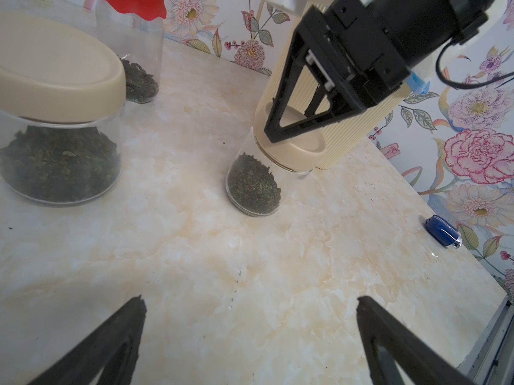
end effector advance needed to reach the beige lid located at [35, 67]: 73 millimeters
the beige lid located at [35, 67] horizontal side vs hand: left
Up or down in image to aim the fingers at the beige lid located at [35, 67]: up
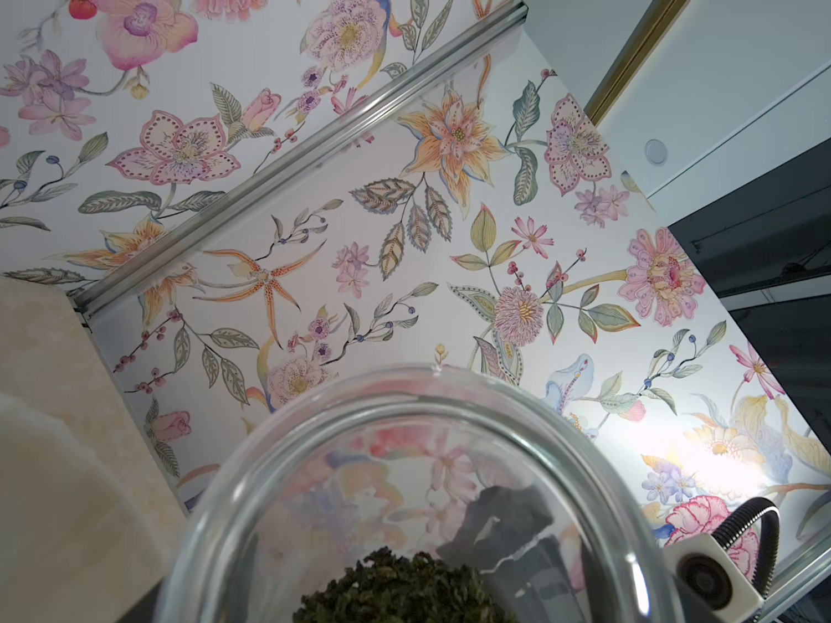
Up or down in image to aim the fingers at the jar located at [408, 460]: up
